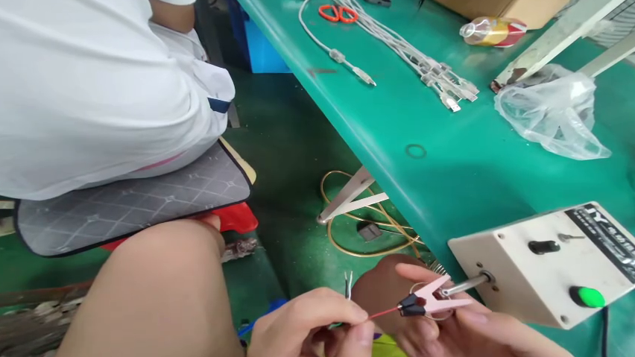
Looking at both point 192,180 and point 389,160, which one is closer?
point 389,160

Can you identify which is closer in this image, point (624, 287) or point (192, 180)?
point (624, 287)

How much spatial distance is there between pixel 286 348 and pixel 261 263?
2.850 ft

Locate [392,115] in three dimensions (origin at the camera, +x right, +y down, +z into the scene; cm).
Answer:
(11.2, -12.3, 33.4)

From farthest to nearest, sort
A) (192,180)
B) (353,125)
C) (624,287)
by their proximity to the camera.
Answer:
(192,180) > (353,125) > (624,287)

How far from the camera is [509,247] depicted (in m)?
0.165

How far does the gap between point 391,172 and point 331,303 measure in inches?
7.63

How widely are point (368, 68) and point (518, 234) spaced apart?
39.0 centimetres

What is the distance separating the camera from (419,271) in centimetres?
18.7

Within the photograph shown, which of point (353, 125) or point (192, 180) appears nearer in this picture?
point (353, 125)

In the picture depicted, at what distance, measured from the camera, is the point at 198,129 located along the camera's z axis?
0.430 meters

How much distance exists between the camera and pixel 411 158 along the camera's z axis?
29.1 centimetres

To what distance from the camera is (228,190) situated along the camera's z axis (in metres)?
0.510

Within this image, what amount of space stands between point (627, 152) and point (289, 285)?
108.2 centimetres

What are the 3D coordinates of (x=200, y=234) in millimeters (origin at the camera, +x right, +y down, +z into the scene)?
(-164, 107, 350)

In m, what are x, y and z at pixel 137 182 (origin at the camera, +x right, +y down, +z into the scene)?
(-0.347, 0.010, 0.499)

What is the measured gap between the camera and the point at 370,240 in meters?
0.979

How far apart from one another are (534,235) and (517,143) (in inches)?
10.52

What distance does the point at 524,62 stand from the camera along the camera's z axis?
38.9 cm

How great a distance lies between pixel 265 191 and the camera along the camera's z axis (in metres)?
1.119

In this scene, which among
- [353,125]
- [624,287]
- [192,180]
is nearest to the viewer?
[624,287]

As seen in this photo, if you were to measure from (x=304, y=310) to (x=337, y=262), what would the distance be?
88.4 cm

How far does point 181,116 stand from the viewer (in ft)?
1.249
